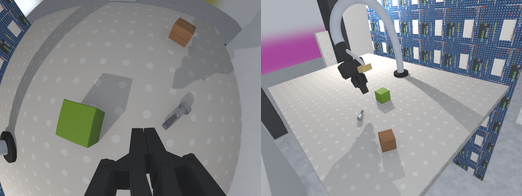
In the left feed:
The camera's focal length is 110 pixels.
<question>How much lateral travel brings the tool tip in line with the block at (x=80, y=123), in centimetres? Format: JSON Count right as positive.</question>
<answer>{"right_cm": -7.1}</answer>
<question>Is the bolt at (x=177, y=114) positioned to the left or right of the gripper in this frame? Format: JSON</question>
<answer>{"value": "right"}</answer>
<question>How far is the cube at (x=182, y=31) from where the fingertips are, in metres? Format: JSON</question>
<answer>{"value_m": 0.220}</answer>
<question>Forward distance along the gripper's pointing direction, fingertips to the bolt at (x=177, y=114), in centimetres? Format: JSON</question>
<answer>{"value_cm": 6.6}</answer>
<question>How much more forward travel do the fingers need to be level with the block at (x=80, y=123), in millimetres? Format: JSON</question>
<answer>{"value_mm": 27}</answer>
